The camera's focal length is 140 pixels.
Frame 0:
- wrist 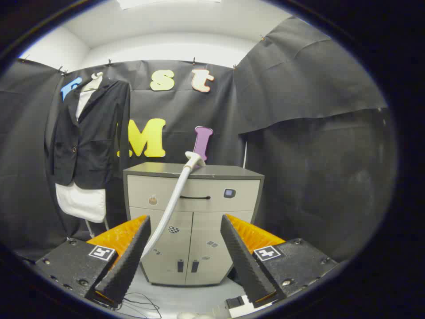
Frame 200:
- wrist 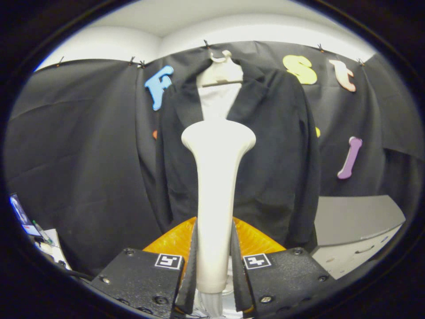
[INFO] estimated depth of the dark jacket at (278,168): 28.2cm.
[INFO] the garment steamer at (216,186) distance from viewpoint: 13.0cm.
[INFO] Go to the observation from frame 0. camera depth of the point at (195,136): 104.4cm.
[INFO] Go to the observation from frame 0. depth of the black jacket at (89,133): 44.2cm.
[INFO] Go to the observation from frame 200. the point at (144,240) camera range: 88.3cm.
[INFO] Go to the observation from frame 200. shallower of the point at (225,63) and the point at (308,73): The point at (225,63).
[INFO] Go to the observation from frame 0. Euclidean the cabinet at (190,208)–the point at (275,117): 61.9cm.
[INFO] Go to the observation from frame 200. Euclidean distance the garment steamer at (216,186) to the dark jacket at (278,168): 20.6cm.
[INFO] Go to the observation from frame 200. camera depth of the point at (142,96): 85.7cm.
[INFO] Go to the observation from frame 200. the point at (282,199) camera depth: 27.9cm.
